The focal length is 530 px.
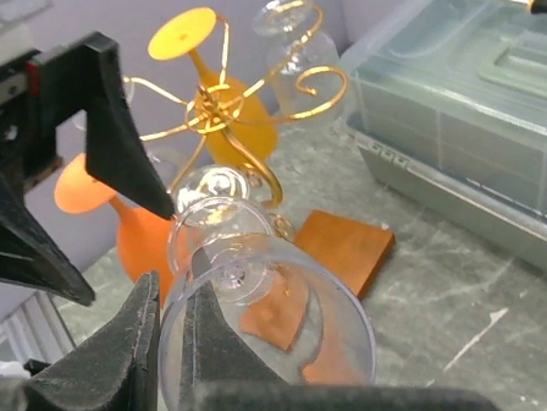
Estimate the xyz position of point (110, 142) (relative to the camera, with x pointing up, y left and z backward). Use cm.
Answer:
(4.3, 11.1, -34.9)

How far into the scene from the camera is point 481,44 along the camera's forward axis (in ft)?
1.872

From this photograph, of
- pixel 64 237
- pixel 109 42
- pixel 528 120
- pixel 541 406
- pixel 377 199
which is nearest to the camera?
pixel 109 42

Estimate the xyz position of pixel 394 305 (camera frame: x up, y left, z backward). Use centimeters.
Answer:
(-11.9, -14.1, -65.3)

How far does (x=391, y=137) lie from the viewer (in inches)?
25.69

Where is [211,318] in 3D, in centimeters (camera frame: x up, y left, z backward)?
(-2.3, 1.3, -10.7)

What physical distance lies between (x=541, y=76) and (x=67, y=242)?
68.8cm

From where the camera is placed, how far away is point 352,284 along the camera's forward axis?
66.5cm

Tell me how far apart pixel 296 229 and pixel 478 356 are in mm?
287

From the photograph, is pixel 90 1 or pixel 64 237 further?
pixel 64 237

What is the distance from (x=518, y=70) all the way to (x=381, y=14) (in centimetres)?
43.1

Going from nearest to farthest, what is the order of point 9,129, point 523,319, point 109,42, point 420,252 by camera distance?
point 9,129, point 109,42, point 523,319, point 420,252

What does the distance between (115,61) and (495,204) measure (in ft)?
1.340

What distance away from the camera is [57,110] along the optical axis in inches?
12.43

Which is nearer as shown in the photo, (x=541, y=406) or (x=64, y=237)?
(x=541, y=406)

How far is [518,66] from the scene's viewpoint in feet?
1.758

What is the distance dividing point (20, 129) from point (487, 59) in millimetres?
450

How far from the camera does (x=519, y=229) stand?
554 mm

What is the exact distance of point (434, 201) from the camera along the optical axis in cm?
68.1

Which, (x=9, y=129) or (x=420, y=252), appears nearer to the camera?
(x=9, y=129)

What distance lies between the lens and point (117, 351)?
0.282ft

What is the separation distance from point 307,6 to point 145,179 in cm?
22.2

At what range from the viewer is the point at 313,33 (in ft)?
1.488
